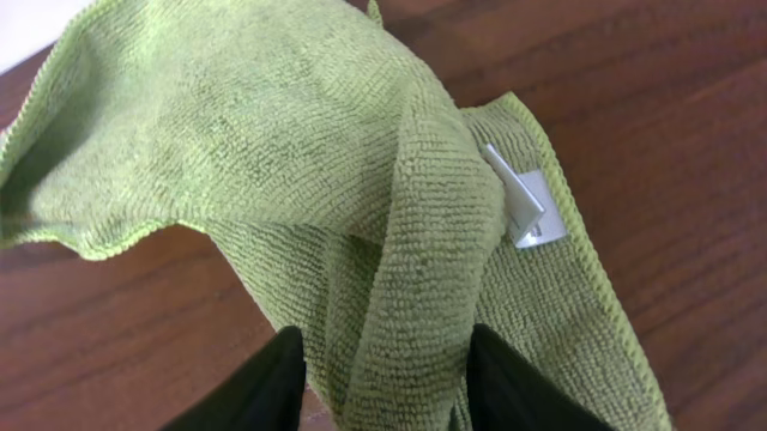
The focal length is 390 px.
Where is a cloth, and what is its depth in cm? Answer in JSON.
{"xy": [237, 119], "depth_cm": 10.9}
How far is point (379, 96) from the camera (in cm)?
10.3
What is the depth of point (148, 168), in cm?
11.5
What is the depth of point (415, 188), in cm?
8.5
